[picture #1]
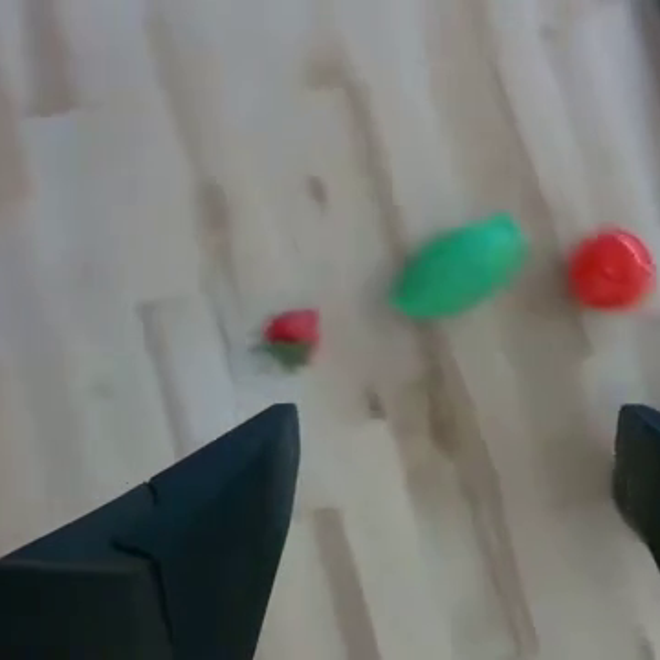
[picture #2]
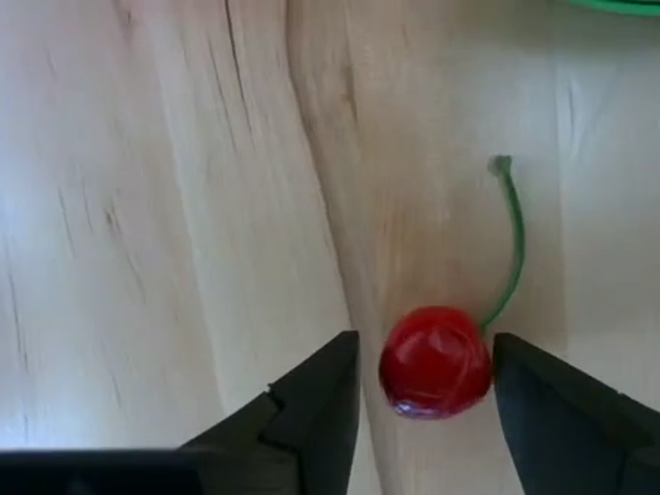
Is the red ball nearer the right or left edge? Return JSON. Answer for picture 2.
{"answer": "right"}

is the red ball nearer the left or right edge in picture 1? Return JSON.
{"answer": "right"}

